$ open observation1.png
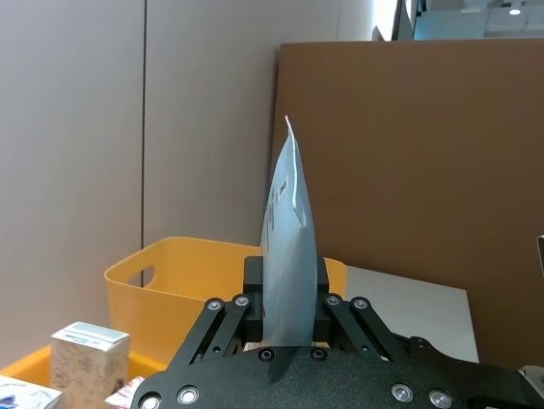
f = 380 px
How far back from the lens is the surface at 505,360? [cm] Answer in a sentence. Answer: Seen from the camera, the surface at 505,360 lies at a depth of 79.2 centimeters.
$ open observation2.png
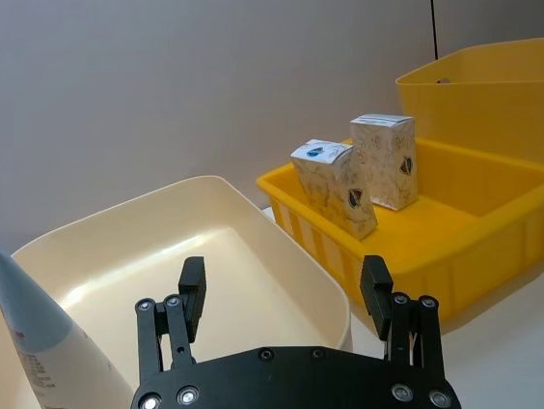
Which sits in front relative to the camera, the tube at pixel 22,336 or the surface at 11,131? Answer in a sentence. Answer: Of the surface at 11,131 and the tube at pixel 22,336, the one nearer the lens is the tube at pixel 22,336.
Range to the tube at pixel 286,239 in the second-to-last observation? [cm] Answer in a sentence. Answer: The depth at the tube at pixel 286,239 in the second-to-last observation is 13.8 centimeters.
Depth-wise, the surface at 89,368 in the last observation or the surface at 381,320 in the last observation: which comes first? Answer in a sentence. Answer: Looking at the surface at 89,368 in the last observation and the surface at 381,320 in the last observation, the camera sits closer to the surface at 381,320 in the last observation.
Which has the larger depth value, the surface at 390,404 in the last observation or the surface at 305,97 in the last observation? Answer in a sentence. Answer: Checking the surface at 390,404 in the last observation against the surface at 305,97 in the last observation, the farther from the camera turns out to be the surface at 305,97 in the last observation.
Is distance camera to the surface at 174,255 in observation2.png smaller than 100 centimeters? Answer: yes
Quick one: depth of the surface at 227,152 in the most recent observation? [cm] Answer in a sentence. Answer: From the lens, the surface at 227,152 in the most recent observation is about 48.7 centimeters away.
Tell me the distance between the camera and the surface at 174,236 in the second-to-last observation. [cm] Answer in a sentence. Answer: Seen from the camera, the surface at 174,236 in the second-to-last observation lies at a depth of 67.0 centimeters.
